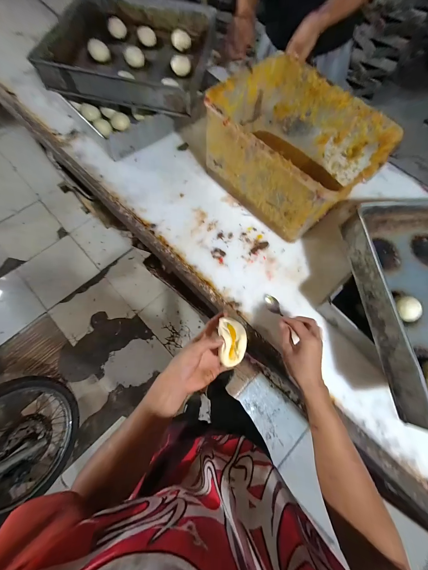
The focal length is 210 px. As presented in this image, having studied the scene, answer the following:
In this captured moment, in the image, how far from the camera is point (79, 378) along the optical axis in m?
1.217

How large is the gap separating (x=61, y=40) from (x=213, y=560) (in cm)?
106.0

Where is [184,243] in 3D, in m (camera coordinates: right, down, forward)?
(-0.076, -0.107, 0.542)

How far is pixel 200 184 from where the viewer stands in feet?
1.992

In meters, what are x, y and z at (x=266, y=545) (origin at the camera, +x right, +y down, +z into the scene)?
(0.055, 0.272, 0.222)

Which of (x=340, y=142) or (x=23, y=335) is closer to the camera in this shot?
(x=340, y=142)

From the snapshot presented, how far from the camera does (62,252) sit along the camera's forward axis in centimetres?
146.2

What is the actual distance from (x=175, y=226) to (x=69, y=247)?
4.340 ft

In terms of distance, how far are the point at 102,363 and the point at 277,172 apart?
1339mm

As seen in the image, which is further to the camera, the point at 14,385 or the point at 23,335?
the point at 23,335

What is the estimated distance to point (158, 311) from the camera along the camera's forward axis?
1360 millimetres

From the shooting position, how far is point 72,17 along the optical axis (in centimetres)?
58.8

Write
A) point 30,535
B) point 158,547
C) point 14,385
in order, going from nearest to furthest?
point 158,547, point 30,535, point 14,385

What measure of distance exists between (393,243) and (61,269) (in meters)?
1.747

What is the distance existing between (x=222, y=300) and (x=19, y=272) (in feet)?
4.927

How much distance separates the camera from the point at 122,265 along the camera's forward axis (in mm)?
1353

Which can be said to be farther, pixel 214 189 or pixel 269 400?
pixel 269 400

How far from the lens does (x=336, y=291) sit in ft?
1.522

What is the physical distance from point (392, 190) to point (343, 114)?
0.333 metres

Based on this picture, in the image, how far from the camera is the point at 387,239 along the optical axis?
0.488m

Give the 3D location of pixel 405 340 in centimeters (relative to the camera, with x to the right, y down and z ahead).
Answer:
(31.4, 9.1, 34.9)

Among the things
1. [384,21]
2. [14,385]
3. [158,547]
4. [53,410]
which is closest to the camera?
[158,547]

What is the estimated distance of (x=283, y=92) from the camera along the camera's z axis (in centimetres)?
57.9
